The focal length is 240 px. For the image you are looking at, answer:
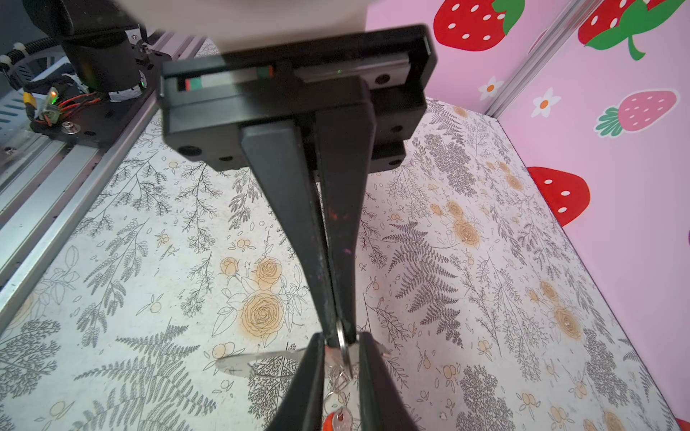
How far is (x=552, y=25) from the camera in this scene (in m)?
0.543

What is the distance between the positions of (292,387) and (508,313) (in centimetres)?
35.5

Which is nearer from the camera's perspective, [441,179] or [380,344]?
[380,344]

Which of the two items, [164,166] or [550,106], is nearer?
[164,166]

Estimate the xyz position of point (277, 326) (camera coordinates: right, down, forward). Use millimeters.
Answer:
(-61, 106, 233)

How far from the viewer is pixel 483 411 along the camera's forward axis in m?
0.245

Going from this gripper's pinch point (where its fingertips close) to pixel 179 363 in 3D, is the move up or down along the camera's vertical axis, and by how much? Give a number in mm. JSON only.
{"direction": "down", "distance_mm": 67}

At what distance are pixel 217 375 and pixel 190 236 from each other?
0.129 meters

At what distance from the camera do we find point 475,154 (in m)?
0.520

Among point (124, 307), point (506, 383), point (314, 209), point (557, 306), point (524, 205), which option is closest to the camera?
point (314, 209)

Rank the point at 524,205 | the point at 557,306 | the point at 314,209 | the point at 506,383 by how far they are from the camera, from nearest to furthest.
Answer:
the point at 314,209, the point at 506,383, the point at 557,306, the point at 524,205

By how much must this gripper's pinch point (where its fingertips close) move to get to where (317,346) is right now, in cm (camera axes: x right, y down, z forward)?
(-0.7, -0.6, -1.0)

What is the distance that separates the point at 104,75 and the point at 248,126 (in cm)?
34.8

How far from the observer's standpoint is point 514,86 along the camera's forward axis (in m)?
0.627

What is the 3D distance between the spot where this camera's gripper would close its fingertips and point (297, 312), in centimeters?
16.3

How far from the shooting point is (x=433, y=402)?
0.774ft

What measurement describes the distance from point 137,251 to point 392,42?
27.7 cm

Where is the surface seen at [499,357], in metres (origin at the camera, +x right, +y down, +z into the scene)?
(0.186, 0.162, 0.282)

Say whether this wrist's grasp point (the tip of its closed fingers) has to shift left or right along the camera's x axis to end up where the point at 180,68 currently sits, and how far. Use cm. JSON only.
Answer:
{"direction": "left", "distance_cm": 5.3}

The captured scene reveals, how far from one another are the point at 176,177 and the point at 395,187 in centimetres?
30.1

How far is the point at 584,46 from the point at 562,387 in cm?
61.5

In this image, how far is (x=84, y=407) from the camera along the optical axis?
0.170 m

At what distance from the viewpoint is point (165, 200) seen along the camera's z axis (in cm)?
26.8

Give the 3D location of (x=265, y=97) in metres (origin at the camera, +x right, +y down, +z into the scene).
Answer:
(-0.025, -0.034, 0.079)

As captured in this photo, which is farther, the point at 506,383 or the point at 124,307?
the point at 506,383

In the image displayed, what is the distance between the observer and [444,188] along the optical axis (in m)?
0.425

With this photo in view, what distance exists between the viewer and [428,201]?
39.4 centimetres
